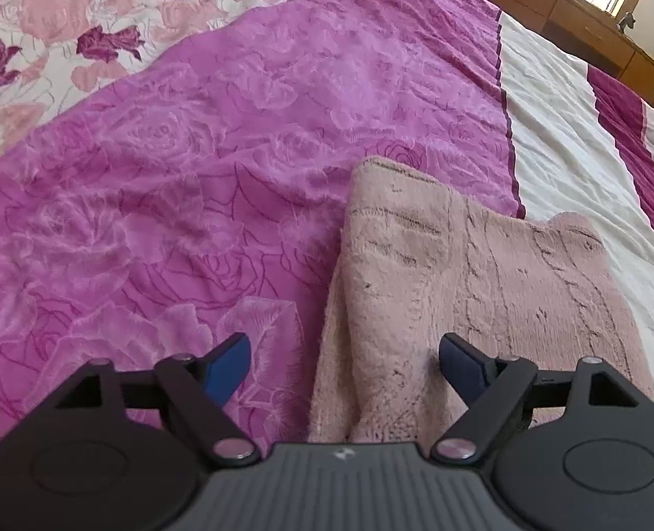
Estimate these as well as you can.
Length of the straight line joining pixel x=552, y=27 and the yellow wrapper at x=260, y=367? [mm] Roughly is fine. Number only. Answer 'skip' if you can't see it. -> skip
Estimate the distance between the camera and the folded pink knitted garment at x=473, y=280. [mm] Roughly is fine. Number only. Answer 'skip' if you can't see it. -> 205
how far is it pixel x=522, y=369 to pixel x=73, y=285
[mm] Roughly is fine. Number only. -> 219
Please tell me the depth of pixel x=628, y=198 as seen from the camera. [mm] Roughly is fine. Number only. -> 460
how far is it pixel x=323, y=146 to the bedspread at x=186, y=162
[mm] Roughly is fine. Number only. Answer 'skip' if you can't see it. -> 112
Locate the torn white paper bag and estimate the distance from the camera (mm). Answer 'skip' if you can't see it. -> skip
